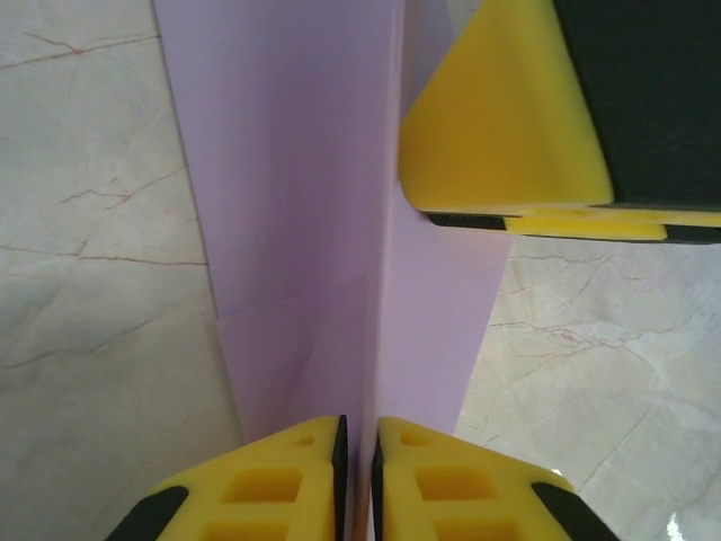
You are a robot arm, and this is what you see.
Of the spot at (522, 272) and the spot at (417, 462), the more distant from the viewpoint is the spot at (522, 272).
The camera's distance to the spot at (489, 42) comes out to 63 mm.
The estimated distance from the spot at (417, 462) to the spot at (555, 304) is 115 mm.
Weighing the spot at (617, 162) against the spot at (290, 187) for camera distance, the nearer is the spot at (617, 162).
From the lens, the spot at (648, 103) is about 54 mm away.
